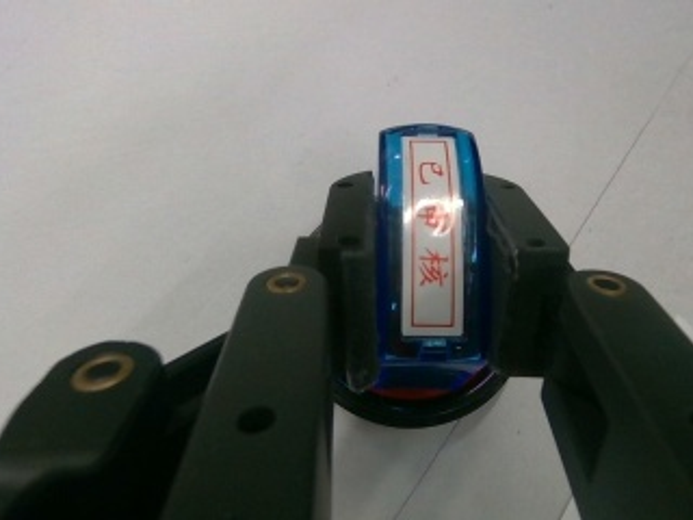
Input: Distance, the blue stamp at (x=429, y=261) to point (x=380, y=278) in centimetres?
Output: 1
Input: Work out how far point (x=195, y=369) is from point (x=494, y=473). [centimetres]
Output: 9
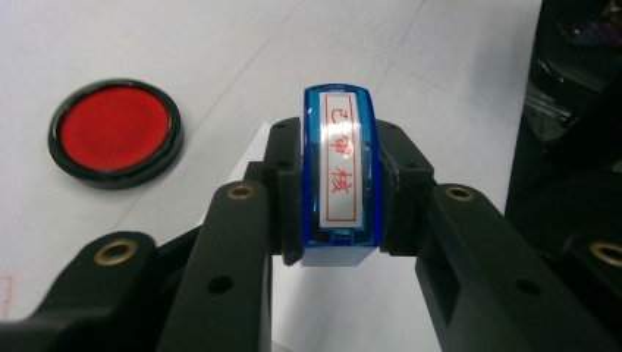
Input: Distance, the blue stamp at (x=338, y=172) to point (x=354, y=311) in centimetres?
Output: 10
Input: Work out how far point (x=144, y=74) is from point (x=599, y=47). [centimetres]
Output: 88
